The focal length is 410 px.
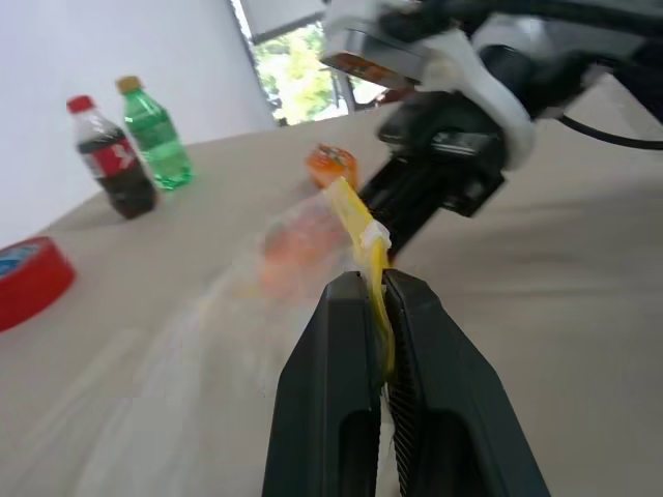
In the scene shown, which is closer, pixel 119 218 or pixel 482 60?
pixel 482 60

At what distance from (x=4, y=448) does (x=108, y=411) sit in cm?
7.0

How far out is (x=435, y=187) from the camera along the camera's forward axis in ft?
0.599

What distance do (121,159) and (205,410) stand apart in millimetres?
406

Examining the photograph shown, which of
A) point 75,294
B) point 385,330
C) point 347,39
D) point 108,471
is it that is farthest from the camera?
point 75,294

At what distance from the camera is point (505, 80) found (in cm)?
17.2

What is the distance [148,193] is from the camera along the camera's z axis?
555 mm

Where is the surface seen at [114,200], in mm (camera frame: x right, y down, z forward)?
(-289, -67, 537)

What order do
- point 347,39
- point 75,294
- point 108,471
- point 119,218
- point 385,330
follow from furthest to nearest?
point 119,218
point 75,294
point 108,471
point 347,39
point 385,330

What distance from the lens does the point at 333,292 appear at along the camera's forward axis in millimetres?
80

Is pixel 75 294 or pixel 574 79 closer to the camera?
pixel 574 79

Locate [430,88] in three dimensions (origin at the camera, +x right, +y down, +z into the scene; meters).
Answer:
(0.041, -0.068, 0.170)

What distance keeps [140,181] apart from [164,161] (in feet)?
0.206

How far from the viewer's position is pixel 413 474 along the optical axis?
6.6 cm

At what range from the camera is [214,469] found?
0.188 metres

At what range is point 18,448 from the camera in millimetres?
247

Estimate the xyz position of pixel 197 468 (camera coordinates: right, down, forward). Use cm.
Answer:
(-6.4, 10.3, 19.2)

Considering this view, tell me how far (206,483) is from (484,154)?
0.619ft

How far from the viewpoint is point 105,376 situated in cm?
28.0

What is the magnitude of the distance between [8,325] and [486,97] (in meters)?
0.466

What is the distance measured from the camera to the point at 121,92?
531 mm

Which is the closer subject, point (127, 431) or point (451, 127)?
point (451, 127)

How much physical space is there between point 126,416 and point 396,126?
0.731ft
